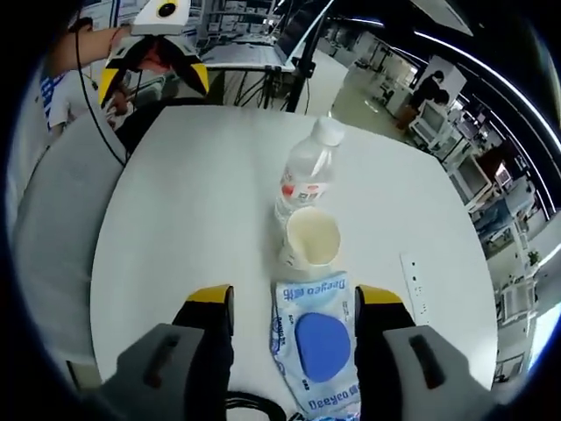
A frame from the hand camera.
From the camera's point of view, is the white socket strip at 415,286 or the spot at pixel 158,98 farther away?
The spot at pixel 158,98
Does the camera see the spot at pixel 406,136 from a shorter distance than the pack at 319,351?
No
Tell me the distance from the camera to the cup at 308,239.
206 millimeters
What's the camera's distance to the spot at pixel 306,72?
500 millimeters
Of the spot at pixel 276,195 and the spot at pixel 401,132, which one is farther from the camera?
The spot at pixel 401,132
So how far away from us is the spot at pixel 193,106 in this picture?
429 millimeters
